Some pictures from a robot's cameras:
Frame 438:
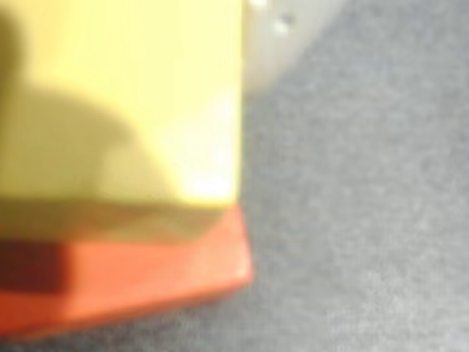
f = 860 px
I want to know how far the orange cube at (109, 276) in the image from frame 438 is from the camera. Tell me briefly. The orange cube at (109, 276) in the image from frame 438 sits about 33 millimeters away.
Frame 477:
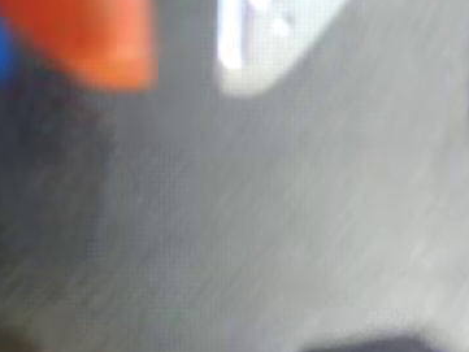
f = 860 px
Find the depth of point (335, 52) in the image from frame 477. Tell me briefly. About 125 millimeters from the camera.
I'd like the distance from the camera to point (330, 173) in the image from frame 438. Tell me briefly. It's 42 millimeters away.
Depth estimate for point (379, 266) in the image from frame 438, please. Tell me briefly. About 40 millimeters from the camera.
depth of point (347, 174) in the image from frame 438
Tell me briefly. That's 42 millimeters.
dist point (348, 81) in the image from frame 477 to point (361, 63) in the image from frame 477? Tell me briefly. Approximately 3 millimeters.
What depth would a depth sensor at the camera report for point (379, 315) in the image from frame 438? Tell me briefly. Somewhere near 39 millimeters.
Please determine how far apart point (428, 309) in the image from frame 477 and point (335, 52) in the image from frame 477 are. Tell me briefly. Roughly 41 millimeters.
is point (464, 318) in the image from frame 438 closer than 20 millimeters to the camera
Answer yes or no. no
